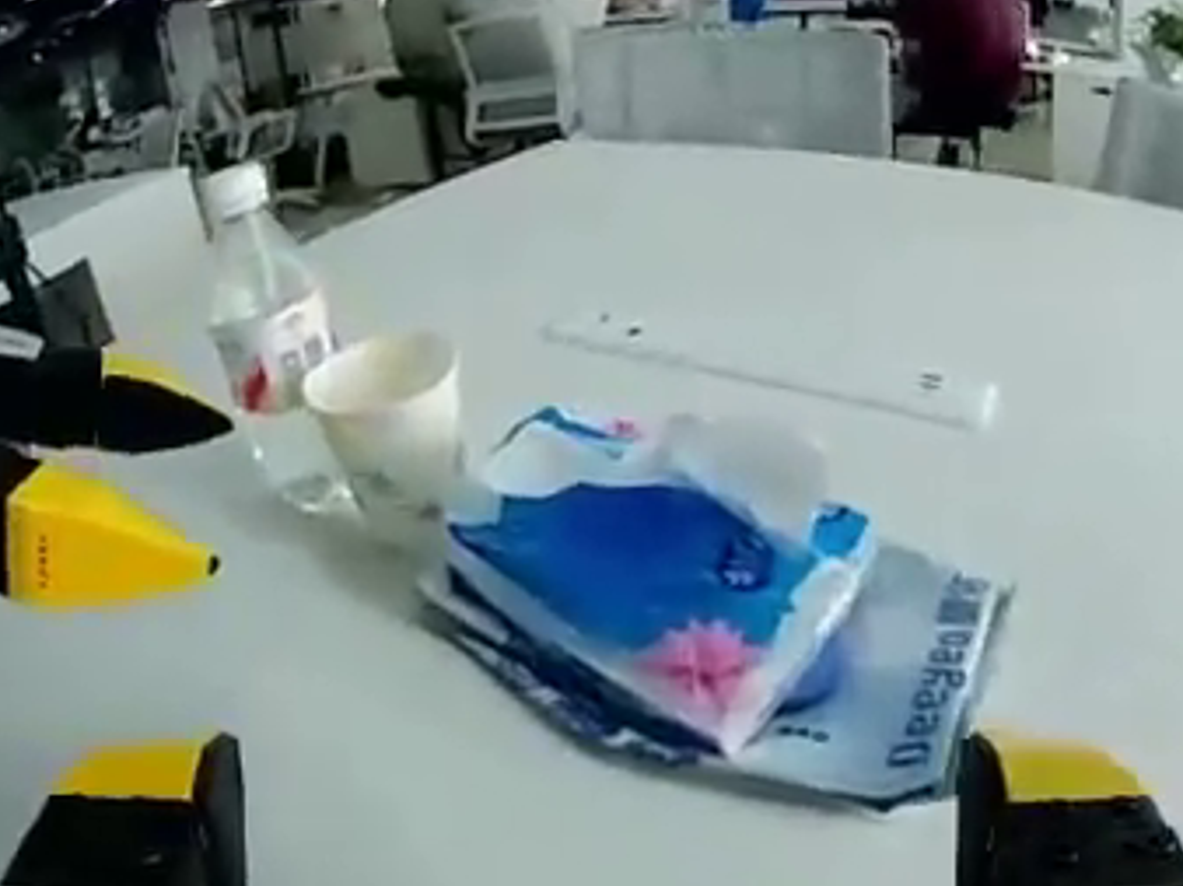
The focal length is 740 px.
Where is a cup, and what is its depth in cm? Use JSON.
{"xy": [386, 453], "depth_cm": 31.1}
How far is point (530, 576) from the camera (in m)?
0.261
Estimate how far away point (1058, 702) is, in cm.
21.4
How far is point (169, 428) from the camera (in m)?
0.223
